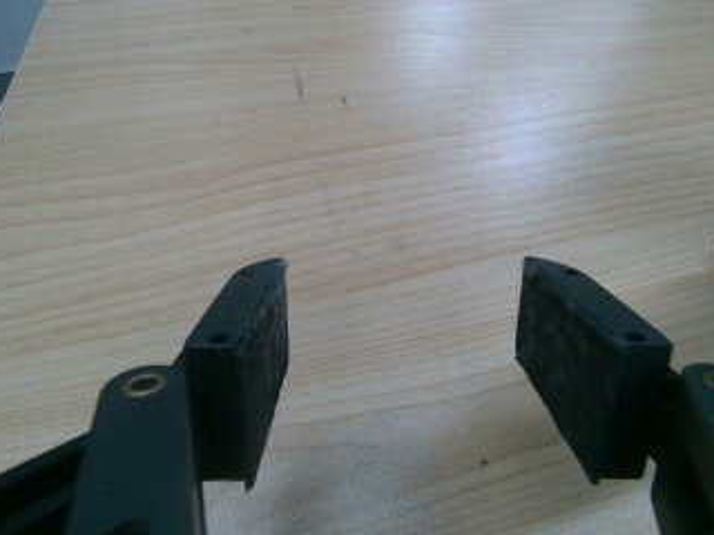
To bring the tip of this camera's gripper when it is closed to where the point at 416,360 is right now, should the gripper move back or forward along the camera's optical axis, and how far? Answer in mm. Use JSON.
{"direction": "forward", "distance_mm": 39}

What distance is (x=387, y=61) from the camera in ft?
0.90

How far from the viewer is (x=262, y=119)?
9.34 inches

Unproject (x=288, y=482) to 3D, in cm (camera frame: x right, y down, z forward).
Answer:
(-1.8, 5.8, 12.9)

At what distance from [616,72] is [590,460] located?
25.5 centimetres

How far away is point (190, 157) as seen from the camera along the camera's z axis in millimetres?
218

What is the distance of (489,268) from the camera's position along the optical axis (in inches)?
6.91

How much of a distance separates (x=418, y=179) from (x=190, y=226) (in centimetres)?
9.6

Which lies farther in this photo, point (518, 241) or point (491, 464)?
point (518, 241)

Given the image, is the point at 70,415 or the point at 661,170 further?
the point at 661,170

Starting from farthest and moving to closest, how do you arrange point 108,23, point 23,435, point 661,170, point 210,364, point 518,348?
point 108,23
point 661,170
point 23,435
point 518,348
point 210,364

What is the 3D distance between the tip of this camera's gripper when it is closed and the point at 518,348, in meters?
0.03

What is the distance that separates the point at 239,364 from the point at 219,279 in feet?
0.35

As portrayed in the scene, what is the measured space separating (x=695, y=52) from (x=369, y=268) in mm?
253

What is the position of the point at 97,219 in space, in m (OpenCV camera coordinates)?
(-0.104, -0.019, 0.193)

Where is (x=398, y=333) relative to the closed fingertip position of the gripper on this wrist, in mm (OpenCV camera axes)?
(4, 14, 45)

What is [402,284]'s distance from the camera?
0.562ft

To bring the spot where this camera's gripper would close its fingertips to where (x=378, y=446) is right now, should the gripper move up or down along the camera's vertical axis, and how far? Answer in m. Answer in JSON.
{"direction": "down", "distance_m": 0.043}

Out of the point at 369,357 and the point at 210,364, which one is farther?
the point at 369,357

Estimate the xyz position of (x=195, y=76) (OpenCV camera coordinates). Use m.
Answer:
(-0.088, -0.104, 0.263)

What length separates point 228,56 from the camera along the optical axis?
277 mm

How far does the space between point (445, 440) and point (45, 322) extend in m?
0.14

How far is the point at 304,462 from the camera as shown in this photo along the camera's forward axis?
13.3cm

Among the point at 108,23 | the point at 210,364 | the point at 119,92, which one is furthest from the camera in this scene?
the point at 108,23

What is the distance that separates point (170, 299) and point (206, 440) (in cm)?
10.4

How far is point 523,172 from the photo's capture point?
0.21 metres

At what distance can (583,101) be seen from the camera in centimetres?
24.8
